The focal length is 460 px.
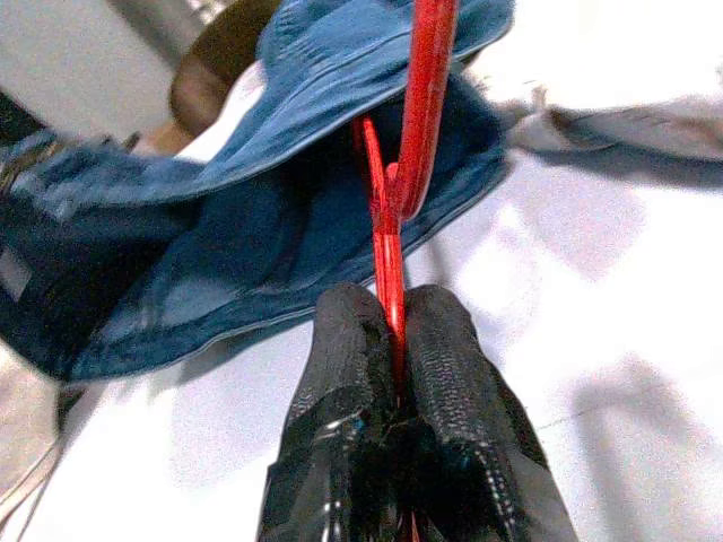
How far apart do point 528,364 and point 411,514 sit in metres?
0.11

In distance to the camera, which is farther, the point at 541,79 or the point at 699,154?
the point at 541,79

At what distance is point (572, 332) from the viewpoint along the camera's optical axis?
158 millimetres

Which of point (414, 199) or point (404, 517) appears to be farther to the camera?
point (414, 199)

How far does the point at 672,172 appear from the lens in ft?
0.56

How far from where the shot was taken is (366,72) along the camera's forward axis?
184mm

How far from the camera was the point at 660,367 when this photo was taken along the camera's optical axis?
5.34 inches

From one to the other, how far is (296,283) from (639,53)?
188 mm

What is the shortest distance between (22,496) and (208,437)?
0.662 ft

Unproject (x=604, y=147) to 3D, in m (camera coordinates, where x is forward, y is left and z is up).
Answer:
(0.200, -0.106, 0.054)

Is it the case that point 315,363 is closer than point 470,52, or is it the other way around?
point 315,363

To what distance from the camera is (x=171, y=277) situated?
26.3cm

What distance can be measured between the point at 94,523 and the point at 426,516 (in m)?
0.28

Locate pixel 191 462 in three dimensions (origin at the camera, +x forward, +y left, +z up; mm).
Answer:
(242, 90, -102)

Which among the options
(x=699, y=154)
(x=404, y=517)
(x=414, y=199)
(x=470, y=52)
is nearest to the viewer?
(x=404, y=517)

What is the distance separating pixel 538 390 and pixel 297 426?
0.12 m

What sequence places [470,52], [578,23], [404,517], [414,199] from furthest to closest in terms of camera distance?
[470,52]
[578,23]
[414,199]
[404,517]

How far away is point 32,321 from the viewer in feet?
0.77

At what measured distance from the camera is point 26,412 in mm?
360

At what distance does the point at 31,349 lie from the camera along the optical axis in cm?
23.6

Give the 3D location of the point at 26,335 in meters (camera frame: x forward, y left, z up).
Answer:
(0.233, 0.171, -0.033)

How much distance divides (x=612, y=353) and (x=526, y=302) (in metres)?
0.04

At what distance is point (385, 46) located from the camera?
18.9 centimetres
